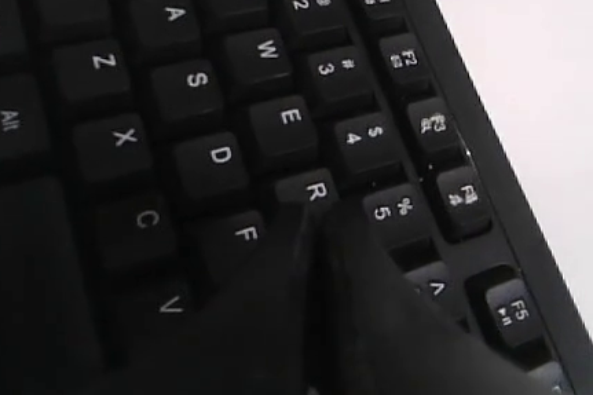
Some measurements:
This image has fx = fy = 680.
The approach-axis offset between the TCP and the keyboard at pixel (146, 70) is 5 centimetres.
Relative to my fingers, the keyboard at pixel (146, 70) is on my left.
